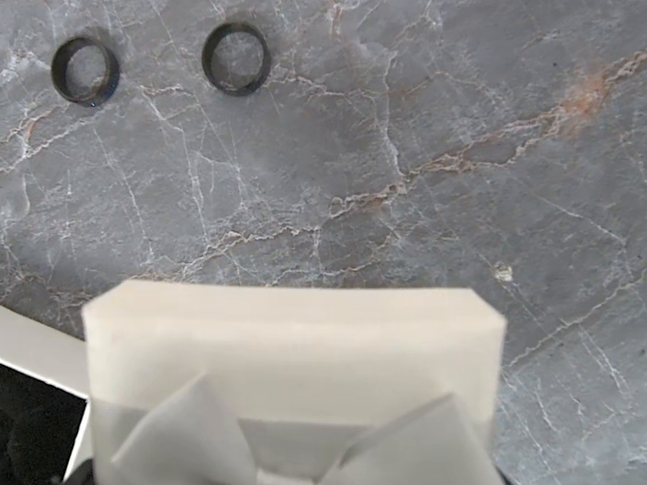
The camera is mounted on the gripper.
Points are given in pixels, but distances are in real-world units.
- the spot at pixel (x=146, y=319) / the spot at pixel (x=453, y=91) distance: 0.125 meters
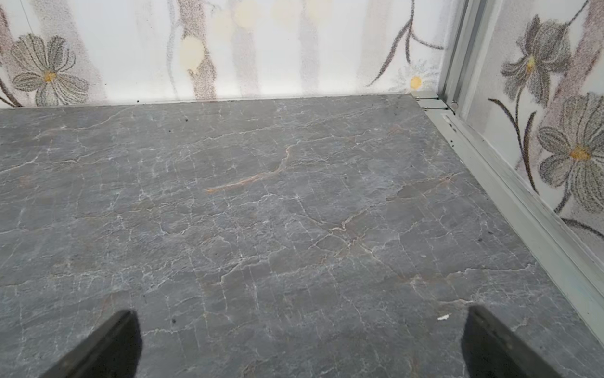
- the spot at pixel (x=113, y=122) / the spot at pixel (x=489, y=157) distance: 0.482 meters
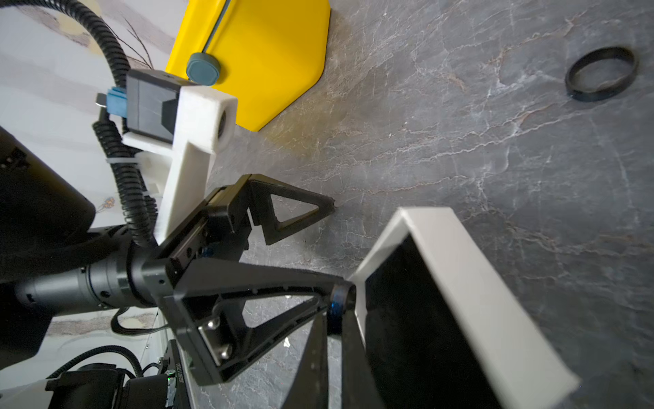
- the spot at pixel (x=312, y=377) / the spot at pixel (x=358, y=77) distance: 0.255 meters
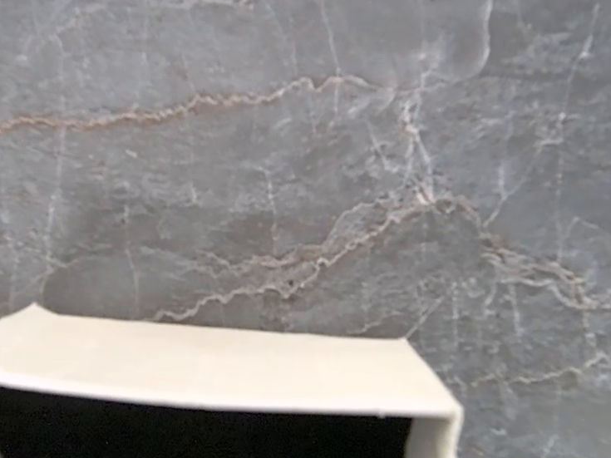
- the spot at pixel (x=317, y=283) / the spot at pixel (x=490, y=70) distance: 0.047 meters
